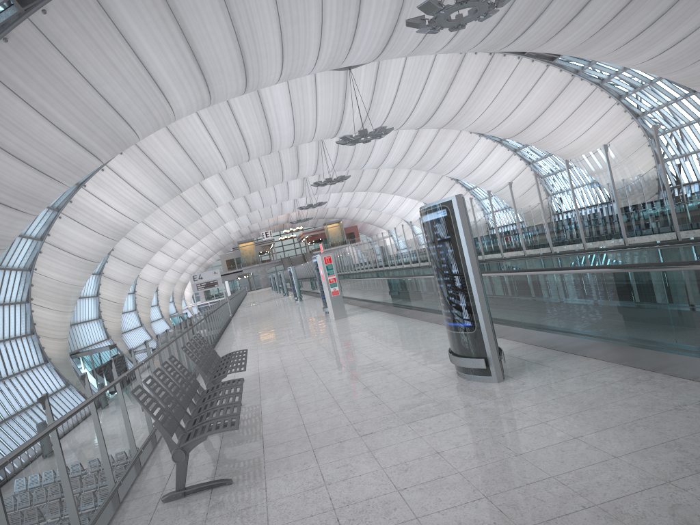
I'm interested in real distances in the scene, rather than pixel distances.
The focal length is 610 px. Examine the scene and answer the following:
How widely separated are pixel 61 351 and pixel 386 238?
111ft

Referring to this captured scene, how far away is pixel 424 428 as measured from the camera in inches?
196

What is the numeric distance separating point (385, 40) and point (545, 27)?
858 centimetres

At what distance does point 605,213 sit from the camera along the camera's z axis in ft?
26.5

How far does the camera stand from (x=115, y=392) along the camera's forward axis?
5869 millimetres

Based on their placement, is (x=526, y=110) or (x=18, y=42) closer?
(x=18, y=42)

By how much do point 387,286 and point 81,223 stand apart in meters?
33.1

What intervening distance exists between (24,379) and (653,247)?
4036cm

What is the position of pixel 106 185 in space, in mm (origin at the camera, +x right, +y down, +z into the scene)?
(-16364, -5178, 40819)

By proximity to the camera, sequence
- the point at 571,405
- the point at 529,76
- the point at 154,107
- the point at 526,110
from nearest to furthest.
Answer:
the point at 571,405 < the point at 154,107 < the point at 529,76 < the point at 526,110

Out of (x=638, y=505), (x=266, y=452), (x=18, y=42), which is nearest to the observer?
(x=638, y=505)

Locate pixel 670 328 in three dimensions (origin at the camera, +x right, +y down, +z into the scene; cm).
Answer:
(261, 54, 494)

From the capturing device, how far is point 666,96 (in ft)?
141

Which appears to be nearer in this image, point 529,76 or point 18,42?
point 18,42

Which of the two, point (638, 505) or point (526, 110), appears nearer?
point (638, 505)

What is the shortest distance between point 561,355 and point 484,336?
111 centimetres

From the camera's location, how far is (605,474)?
11.1 ft

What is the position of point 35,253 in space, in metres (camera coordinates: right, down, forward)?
(-20.90, -0.61, 40.34)

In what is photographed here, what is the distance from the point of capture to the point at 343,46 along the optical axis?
30103 mm

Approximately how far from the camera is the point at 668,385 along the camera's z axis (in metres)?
4.66

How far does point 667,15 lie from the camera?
30.5m

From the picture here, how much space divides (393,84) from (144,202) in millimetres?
20150

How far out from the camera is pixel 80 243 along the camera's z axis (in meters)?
42.6
